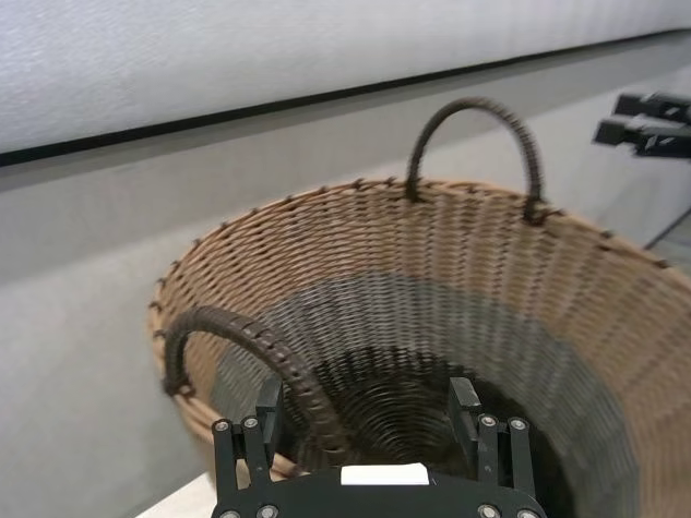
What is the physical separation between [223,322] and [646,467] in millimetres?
315

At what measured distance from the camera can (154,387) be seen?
567 millimetres

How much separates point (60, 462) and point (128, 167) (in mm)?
378

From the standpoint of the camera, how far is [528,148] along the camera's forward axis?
0.358m

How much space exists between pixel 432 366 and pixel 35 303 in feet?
1.498

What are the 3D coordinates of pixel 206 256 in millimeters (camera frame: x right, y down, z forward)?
(-142, -2, 438)

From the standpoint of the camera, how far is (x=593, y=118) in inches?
44.87

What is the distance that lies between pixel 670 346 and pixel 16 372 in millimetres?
602

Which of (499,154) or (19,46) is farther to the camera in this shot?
(499,154)

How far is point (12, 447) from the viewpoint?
47.6 cm

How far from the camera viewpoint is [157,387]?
0.571 m

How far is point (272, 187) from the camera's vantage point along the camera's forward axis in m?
0.575

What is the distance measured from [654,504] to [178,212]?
50.8cm

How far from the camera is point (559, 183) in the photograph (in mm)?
1164

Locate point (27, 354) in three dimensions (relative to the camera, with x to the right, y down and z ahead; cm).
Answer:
(-34.2, 10.3, 45.1)

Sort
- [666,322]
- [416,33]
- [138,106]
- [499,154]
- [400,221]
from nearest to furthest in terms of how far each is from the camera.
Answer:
[666,322] → [138,106] → [400,221] → [416,33] → [499,154]

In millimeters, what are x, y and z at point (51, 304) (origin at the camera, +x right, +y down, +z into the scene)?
(-314, 49, 449)

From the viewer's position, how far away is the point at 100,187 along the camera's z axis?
1.438 feet

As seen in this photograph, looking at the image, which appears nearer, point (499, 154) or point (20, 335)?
point (20, 335)

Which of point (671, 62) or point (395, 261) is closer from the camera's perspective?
point (395, 261)

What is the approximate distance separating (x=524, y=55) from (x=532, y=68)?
3.09 inches

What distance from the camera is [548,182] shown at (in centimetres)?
111.2

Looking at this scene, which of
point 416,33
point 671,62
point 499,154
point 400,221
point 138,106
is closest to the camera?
point 138,106
